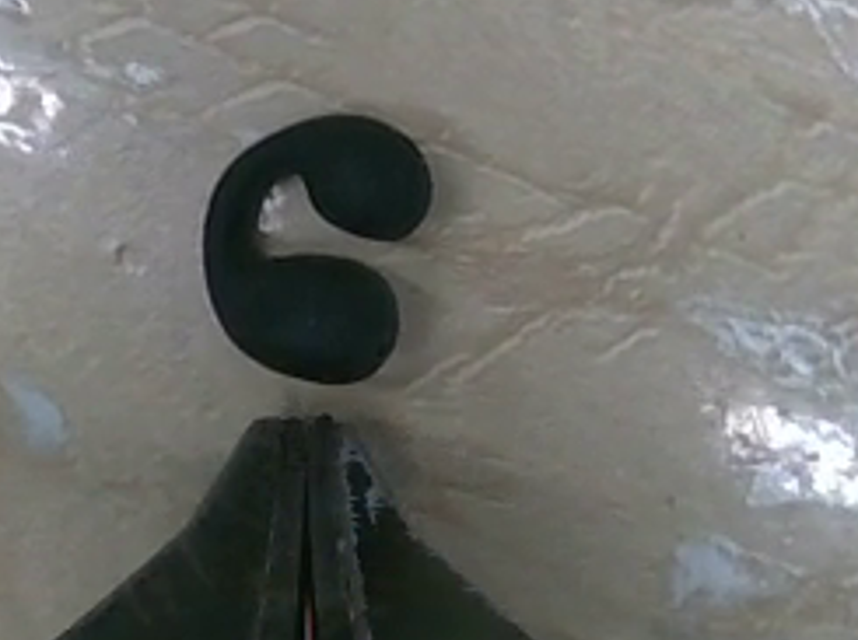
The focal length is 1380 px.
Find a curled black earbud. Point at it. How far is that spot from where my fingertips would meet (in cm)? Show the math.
Where the fingertips would meet: at (309, 453), depth ≈ 14.9 cm
Curled black earbud: at (306, 316), depth ≈ 14.2 cm
Forward = object depth - fingertip depth = 14.2 - 14.9 = -0.7 cm
Right of the fingertips ≈ 0.0 cm
Down from the fingertips ≈ -1.5 cm
Total distance = sqrt(forward^2 + right^2 + down^2) = sqrt((-0.7)^2 + 0.0^2 + (-1.5)^2) = 1.7 cm
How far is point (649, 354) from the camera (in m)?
0.144
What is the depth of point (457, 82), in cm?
13.9
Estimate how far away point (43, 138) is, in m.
0.147
